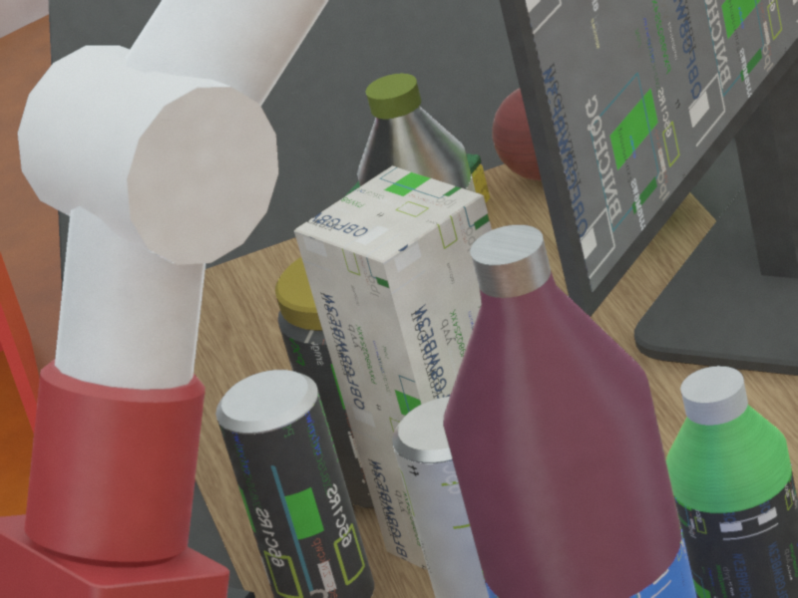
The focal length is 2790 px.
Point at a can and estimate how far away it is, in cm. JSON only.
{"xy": [293, 487], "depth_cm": 140.9}
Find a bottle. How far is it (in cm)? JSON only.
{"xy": [733, 492], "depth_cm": 132.3}
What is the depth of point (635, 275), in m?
1.688
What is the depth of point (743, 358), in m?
1.568
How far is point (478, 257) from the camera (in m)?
1.126
